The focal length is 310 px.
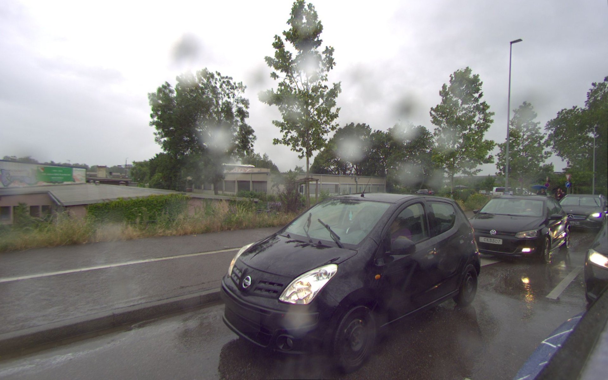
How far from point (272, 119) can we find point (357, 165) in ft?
224

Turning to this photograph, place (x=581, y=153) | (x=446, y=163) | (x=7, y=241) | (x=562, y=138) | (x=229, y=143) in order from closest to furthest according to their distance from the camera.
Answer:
(x=7, y=241) → (x=446, y=163) → (x=229, y=143) → (x=581, y=153) → (x=562, y=138)

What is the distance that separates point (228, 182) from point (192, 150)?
23.6 meters

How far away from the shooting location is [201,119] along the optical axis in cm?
3287

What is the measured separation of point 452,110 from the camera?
1925cm

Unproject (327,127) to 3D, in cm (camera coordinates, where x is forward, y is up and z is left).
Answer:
(1277, 230, -111)

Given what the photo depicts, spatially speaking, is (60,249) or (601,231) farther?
(60,249)

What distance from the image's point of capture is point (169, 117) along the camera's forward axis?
99.6 feet

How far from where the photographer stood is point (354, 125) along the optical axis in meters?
79.2

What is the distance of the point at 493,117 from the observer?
19.5 metres

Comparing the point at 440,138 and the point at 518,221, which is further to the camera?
the point at 440,138

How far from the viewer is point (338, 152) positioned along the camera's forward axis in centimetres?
7812

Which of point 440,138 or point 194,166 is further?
point 194,166

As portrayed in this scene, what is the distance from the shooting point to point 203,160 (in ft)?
109

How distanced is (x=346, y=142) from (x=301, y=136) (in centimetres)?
6383

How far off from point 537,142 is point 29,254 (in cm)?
3276

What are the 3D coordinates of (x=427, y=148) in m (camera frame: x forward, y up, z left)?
(68.12, 7.93, -27.62)

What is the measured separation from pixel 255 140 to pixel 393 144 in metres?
40.5

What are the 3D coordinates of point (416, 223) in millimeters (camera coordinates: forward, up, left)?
(3845, -435, -1426)

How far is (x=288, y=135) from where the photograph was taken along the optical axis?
12219 mm

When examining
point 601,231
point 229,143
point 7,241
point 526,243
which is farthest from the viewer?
point 229,143

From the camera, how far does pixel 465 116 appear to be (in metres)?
20.2

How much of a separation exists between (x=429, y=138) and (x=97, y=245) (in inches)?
2673
